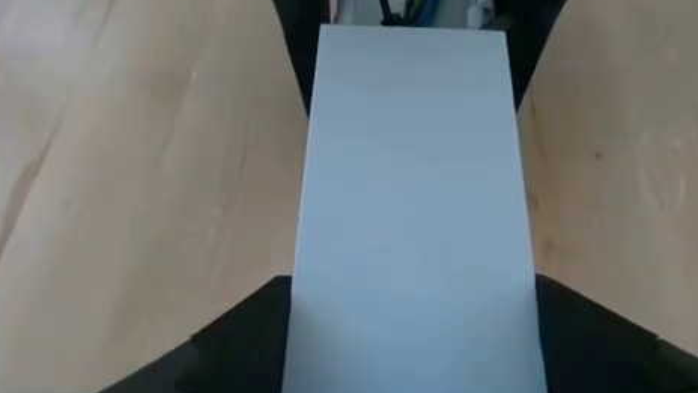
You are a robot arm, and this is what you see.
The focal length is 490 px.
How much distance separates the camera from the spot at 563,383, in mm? roughly 82 mm
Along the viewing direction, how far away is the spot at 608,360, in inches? roughly 2.7 in
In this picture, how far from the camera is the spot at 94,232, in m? roughly 0.164 m
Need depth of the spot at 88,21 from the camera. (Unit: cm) roughly 21.5 cm
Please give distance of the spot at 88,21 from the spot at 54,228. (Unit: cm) roughly 9.9 cm
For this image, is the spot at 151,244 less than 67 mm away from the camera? no
